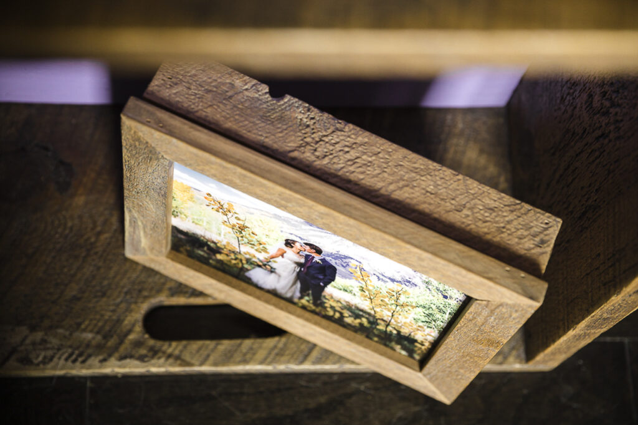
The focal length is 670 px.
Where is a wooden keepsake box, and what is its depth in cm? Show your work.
Location: (326, 229)
Edges: (122, 133), (527, 318)
Apparent size = sqrt((527 - 122)**2 + (318 - 133)**2) = 445 px
Physical size ~ 20.9 cm
Distance from the camera = focal length * physical size / apparent size = 670 * 20.9 / 445 = 31.5 cm
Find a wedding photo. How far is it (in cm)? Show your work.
Location: (309, 265)
Edges: (174, 202), (444, 329)
Apparent size = sqrt((444 - 174)**2 + (329 - 202)**2) = 298 px
Physical size ~ 16.2 cm
Distance from the camera = focal length * physical size / apparent size = 670 * 16.2 / 298 = 36.4 cm
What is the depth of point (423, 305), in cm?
35.5
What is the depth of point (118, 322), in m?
0.429
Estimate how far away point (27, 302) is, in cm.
42.3
